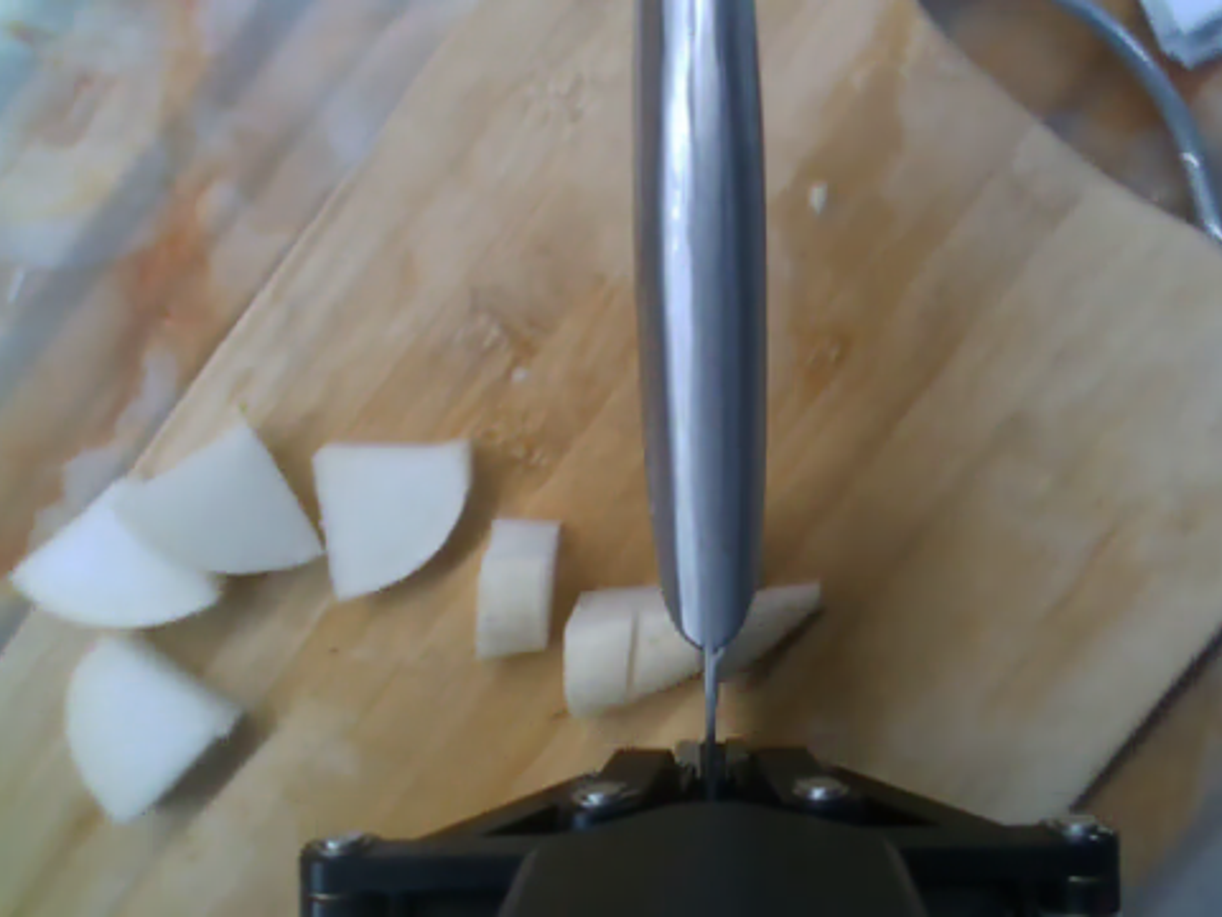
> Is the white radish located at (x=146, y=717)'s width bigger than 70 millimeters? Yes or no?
No
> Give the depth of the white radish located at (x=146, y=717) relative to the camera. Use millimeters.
262
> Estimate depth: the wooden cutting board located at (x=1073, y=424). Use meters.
0.280
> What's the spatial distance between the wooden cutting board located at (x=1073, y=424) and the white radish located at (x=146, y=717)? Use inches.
8.9
